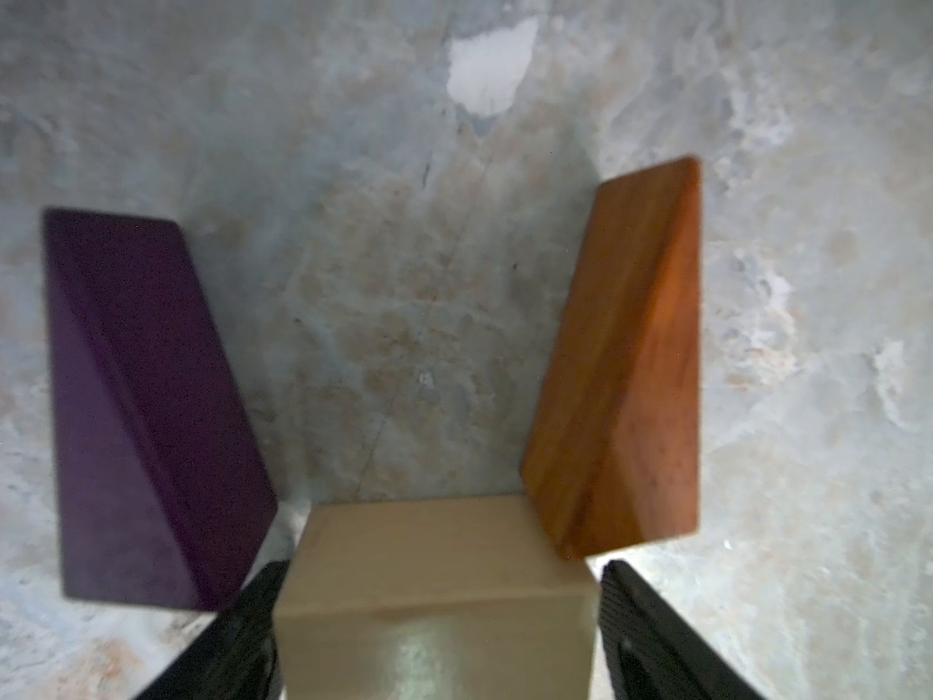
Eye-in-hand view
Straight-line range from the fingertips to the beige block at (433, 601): 3cm.
